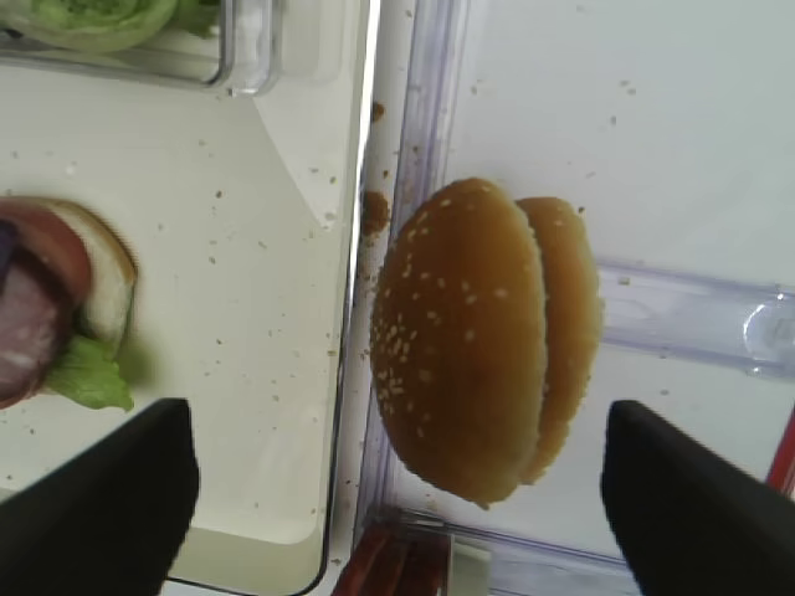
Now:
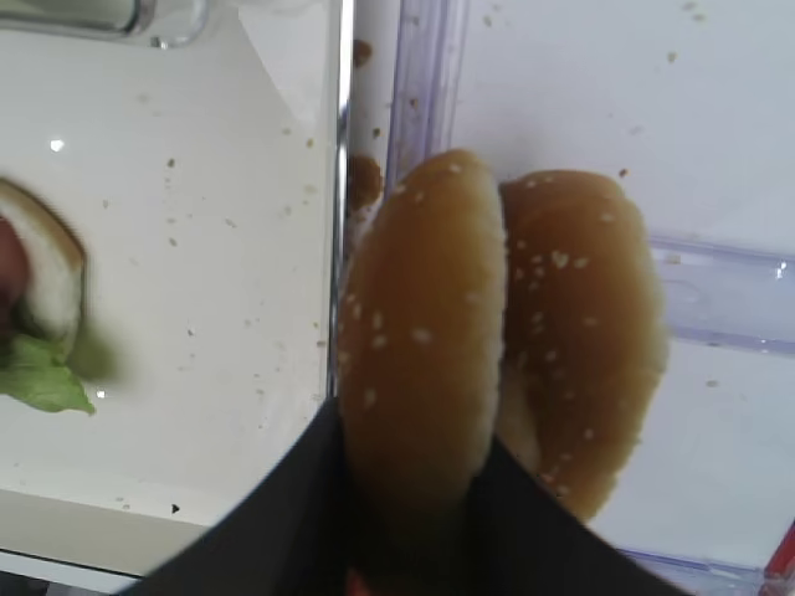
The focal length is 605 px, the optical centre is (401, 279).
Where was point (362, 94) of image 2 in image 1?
[375, 144]
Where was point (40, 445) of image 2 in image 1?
[72, 448]
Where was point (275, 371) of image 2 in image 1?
[290, 378]
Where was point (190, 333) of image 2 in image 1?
[219, 342]
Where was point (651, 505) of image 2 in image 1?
hidden
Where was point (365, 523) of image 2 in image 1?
on the gripper
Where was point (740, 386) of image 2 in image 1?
[688, 395]
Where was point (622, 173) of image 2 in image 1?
[581, 209]
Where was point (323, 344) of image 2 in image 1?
[333, 353]
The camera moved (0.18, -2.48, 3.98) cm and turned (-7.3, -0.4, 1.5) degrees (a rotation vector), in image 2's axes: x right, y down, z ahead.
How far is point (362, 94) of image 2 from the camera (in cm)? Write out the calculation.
In image 1: (375, 144)
Lens distortion: small
With the camera's turn undone = (375, 144) rotated by (7.3, 0.4, -1.5) degrees = (374, 61)
Shift in y = 61 - 94 = -33 px
Pixels from centre = 61 - 279 = -218 px
Depth = (focal length · move down - pixels from centre · move ahead) / shift = (605 · (-2.48) - (-218) · 3.98) / (-33) = (-1500.4 - (-867.64)) / (-33) = -632.76 / (-33) = 19.2 cm
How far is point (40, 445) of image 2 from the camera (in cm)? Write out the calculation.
In image 1: (72, 448)
Lens distortion: small
With the camera's turn undone = (72, 448) rotated by (7.3, 0.4, -1.5) degrees = (90, 375)
Shift in y = 375 - 445 = -70 px
Pixels from centre = 375 - 279 = 96 px
Depth = (focal length · move down - pixels from centre · move ahead) / shift = (605 · (-2.48) - 96 · 3.98) / (-70) = (-1500.4 - 382.08) / (-70) = -1882.48 / (-70) = 26.9 cm
